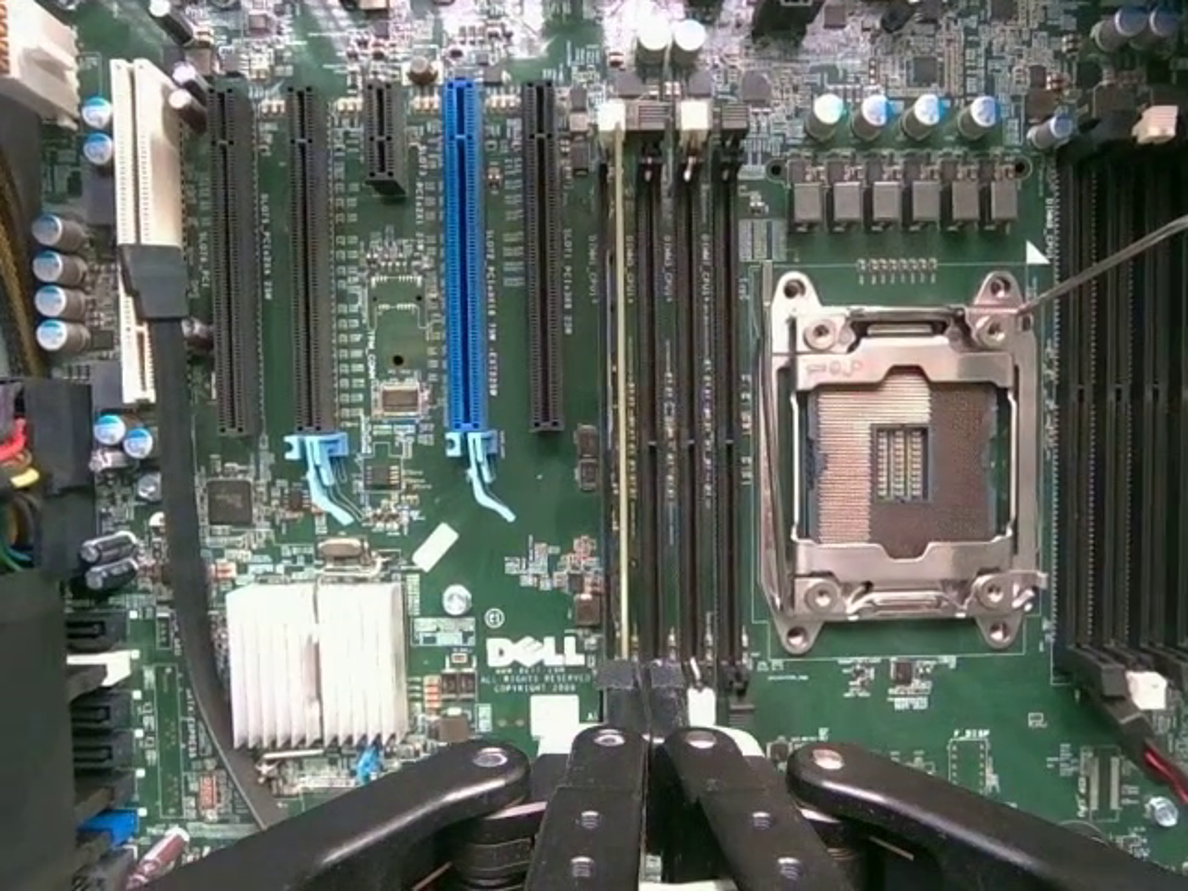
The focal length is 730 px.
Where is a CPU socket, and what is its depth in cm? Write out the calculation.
Pixel: (897, 413)
Opposite edges: (895, 309), (904, 619)
Apparent size = sqrt((904 - 895)^2 + (619 - 309)^2) = 310 px
Actual size ≈ 8.2 cm
Distance from the camera = focal length * actual size / apparent size = 730 * 8.2 / 310 = 19.3 cm
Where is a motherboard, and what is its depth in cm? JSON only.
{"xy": [607, 333], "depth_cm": 19.1}
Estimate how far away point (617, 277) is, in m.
0.188
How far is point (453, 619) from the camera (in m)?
0.198
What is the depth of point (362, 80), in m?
0.193
